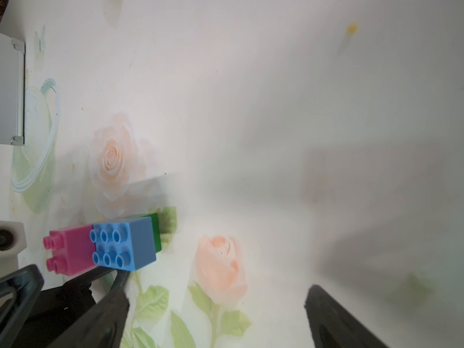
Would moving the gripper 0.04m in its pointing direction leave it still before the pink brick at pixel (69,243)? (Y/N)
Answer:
Y
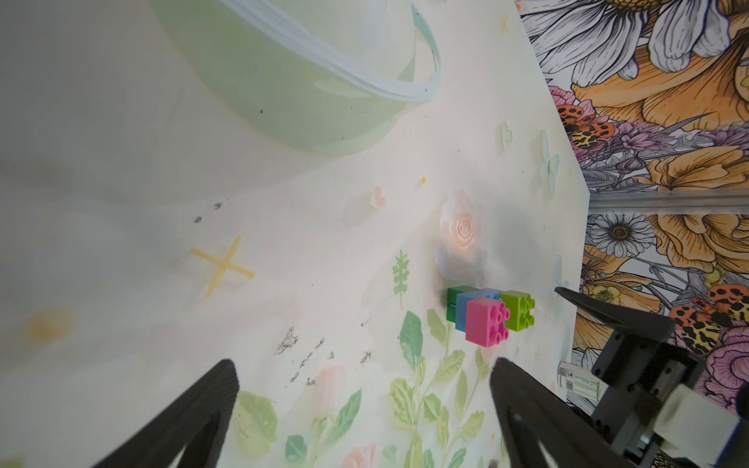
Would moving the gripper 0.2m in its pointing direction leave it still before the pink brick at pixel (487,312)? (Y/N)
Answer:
N
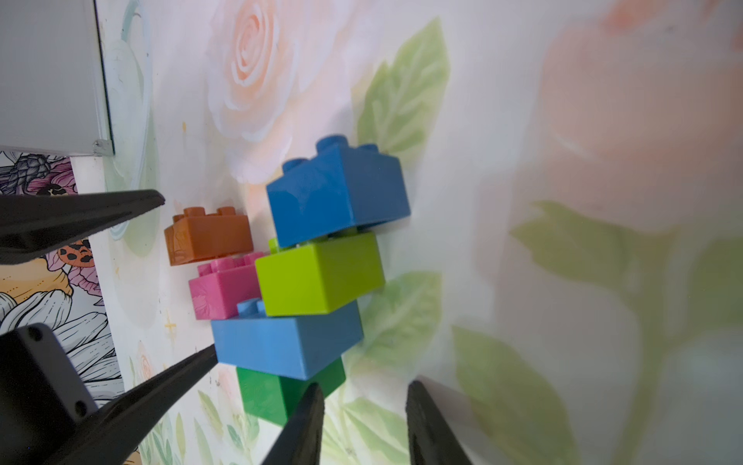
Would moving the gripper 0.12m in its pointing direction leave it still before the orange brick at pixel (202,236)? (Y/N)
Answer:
N
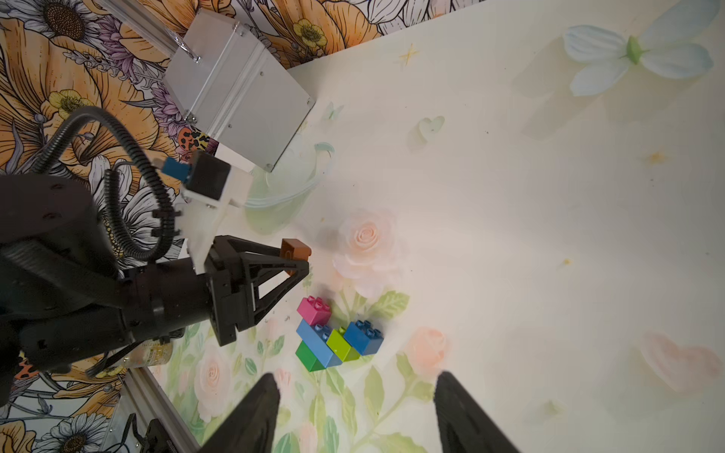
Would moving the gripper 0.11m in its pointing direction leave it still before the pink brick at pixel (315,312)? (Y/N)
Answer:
Y
